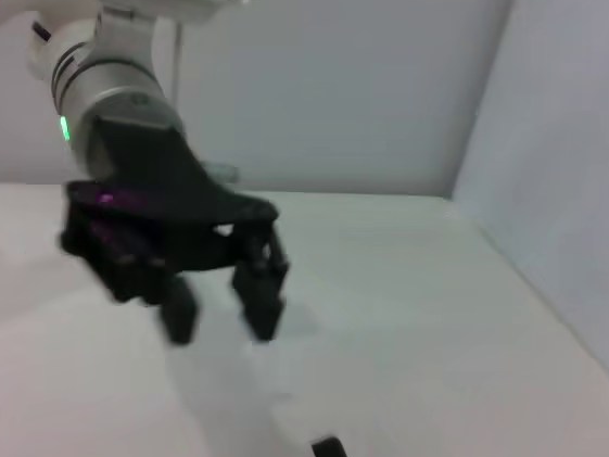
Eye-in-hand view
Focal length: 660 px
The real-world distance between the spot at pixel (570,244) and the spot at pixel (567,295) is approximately 5.1 cm.
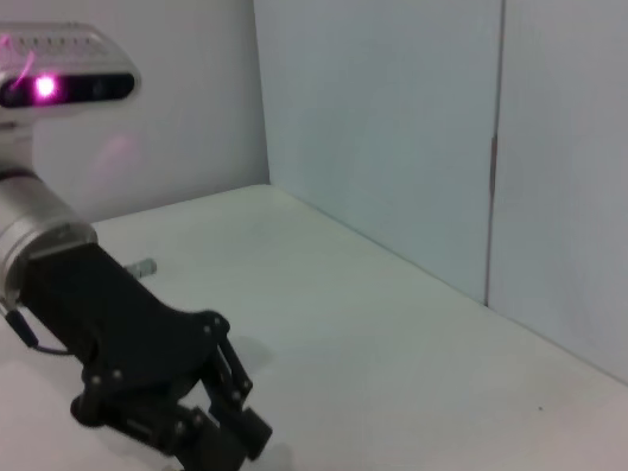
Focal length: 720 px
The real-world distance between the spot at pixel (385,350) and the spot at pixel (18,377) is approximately 29.1 cm.
